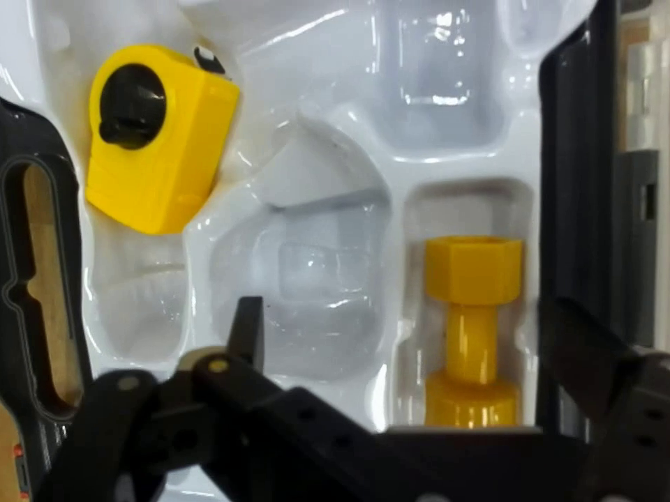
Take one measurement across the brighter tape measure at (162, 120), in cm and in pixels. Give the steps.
Real span: about 6.1 cm
Edge pixels: (157, 234), (166, 47)
Span in pixels = sqrt((166 - 157)^2 + (234 - 47)^2) = 187 px
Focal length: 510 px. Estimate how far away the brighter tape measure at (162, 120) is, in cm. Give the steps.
Depth = focal length * real span / span in pixels = 510 * 6.1 / 187 = 16.6 cm
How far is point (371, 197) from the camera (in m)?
0.172
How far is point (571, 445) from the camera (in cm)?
9.3
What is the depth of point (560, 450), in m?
0.091
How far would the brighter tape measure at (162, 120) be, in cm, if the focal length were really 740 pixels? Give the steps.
Depth = focal length * real span / span in pixels = 740 * 6.1 / 187 = 24.1 cm
